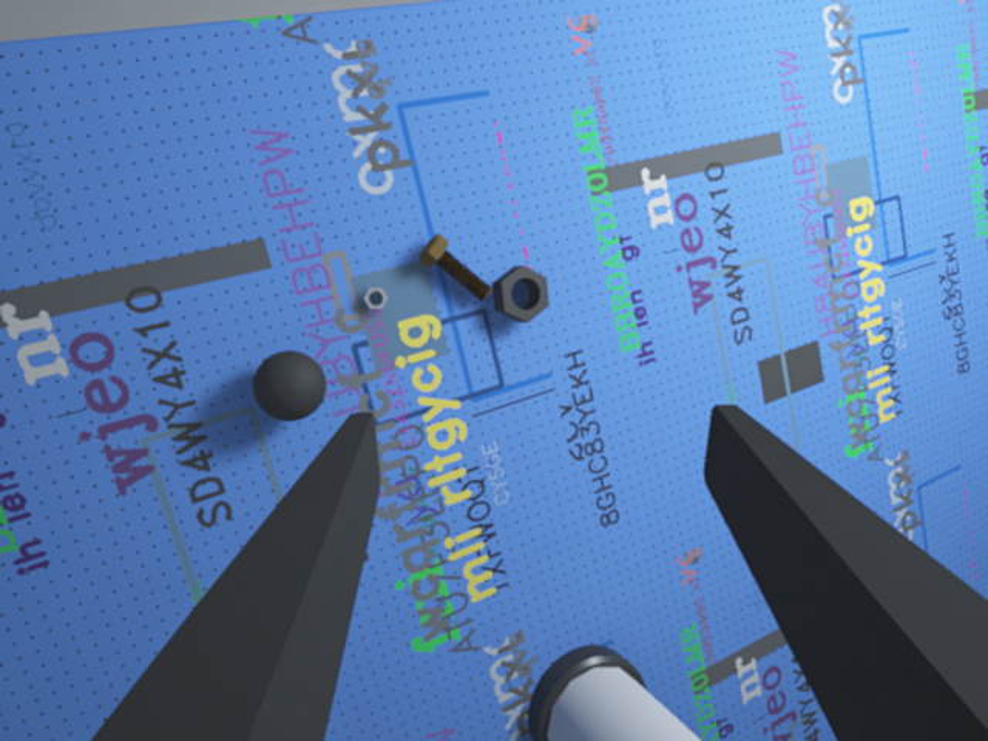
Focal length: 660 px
How far must the end effector move forward until its tips are level with the bolt at pixel (x=453, y=266)? 29.4 cm
Say whether the ball at pixel (x=289, y=386) is less than 50 cm from the pincer tips. yes
Which one's closer to my fingers, the spot at pixel (x=284, y=332) or the spot at pixel (x=457, y=675)? the spot at pixel (x=284, y=332)
In this wrist-cam shot, is the bolt at pixel (x=453, y=266) on the left or the right side of the fingers? left
How far does the nut at pixel (x=378, y=290) sit to either side of the jaws? 7.3 cm left
Along the approach direction, how far is the nut at pixel (x=378, y=290) past the fingertips? 28.0 cm
Current distance from fingertips to the nut at pixel (x=534, y=289)? 32.1 cm
How far left/right must the TCP travel to sit in line with the spot at pixel (x=595, y=343)? 6.9 cm right
